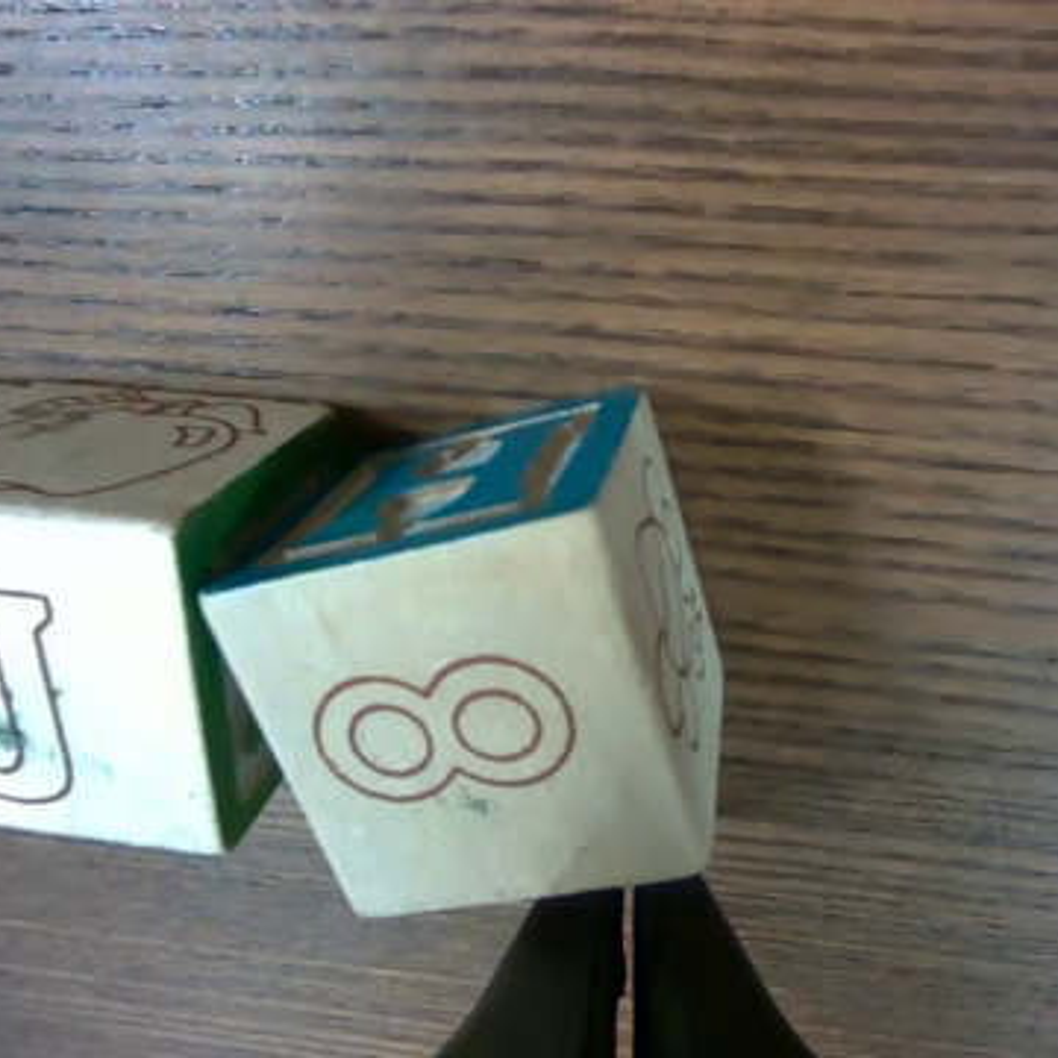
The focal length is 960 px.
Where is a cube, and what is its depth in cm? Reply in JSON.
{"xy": [468, 633], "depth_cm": 6.5}
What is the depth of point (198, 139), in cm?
8.1
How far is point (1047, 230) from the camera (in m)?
0.08
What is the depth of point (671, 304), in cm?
8.3
